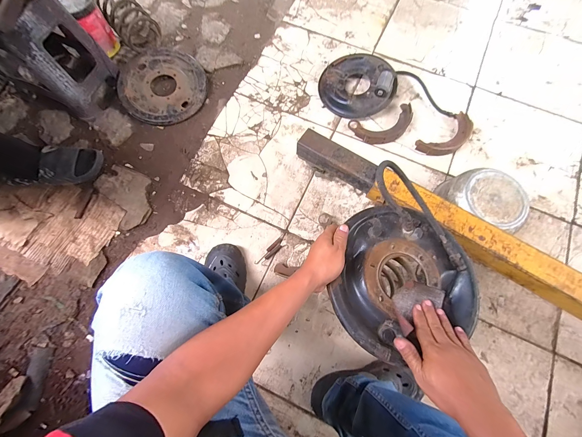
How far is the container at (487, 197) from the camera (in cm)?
77.8
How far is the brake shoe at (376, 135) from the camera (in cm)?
90.7
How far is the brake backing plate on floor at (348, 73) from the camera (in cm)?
93.7
